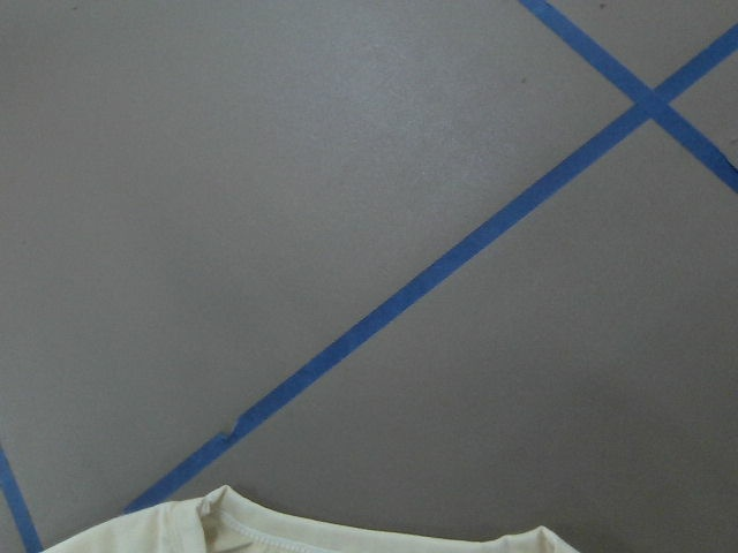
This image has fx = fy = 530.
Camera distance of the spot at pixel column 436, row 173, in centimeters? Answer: 27.6 centimeters
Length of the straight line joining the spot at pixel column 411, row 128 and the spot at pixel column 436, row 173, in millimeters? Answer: 30 millimeters
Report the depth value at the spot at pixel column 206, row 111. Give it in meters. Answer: 0.325 meters
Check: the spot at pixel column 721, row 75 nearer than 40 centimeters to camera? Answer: yes
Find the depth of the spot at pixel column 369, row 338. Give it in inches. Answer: 10.4 inches
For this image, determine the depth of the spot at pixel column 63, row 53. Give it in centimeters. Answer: 37.2 centimeters
